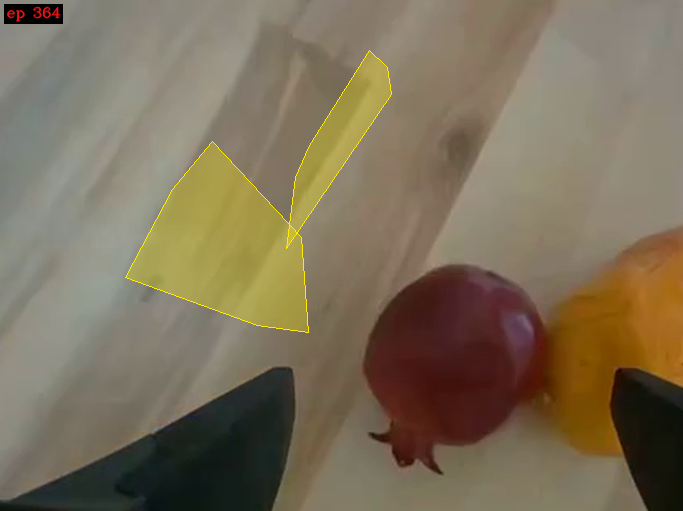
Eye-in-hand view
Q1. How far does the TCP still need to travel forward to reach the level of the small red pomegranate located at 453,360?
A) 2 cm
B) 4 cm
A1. A

